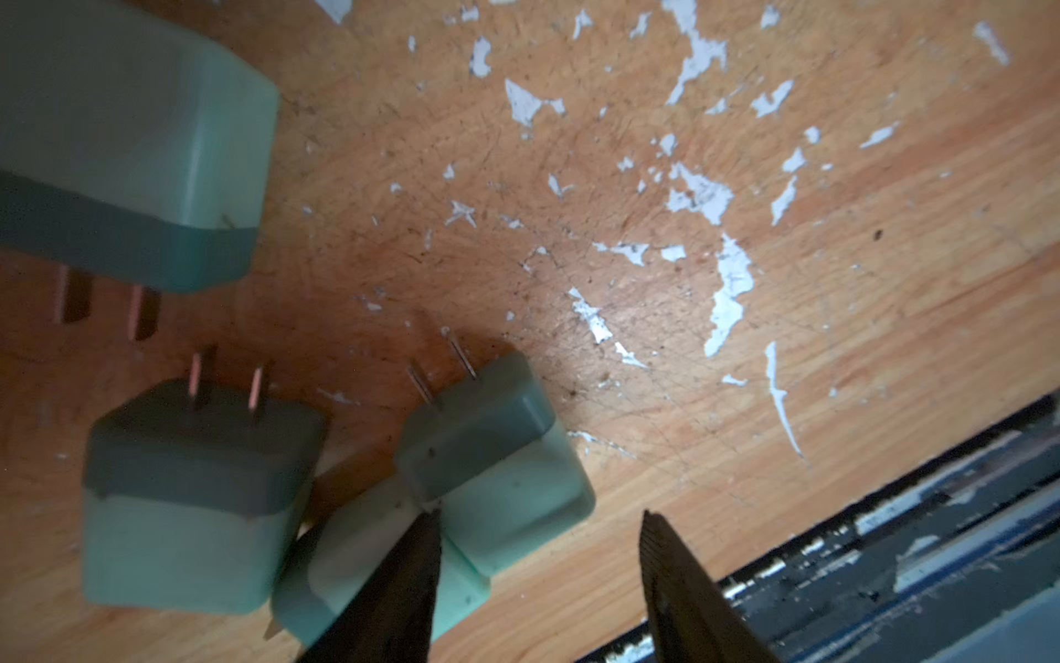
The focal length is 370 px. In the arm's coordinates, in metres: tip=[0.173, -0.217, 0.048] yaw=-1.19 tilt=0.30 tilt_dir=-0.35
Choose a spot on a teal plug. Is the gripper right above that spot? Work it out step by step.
Teal plug: pixel (487, 461)
Where the gripper would land: (532, 515)
Gap right in the picture: about -0.011 m
Gap up in the picture: about 0.017 m
Picture right, in the arm's axes = (cos(yaw), sin(yaw)) = (cos(-1.19), sin(-1.19)) = (0.372, -0.928)
Picture up, in the arm's axes = (-sin(yaw), cos(yaw)) = (0.928, 0.372)
Move = gap right * picture right + gap up * picture up = -0.011 * (0.372, -0.928) + 0.017 * (0.928, 0.372) = (0.012, 0.017) m
New position = tip + move = (0.173, -0.217) + (0.012, 0.017) = (0.185, -0.200) m
Length of the move = sqrt(0.012^2 + 0.017^2) = 0.021 m
Lined up (within 0.02 m)? 0.021 >= 0.02, so no
